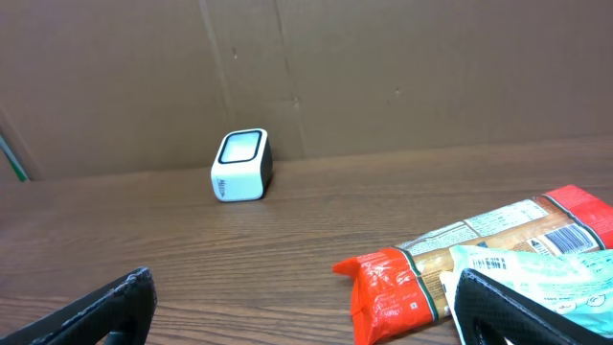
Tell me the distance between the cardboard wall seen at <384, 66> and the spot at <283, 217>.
Approx. 0.316 metres.
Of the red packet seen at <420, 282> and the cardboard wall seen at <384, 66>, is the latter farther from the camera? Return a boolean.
True
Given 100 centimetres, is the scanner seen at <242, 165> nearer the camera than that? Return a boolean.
True
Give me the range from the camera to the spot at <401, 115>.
Approx. 0.575 metres.
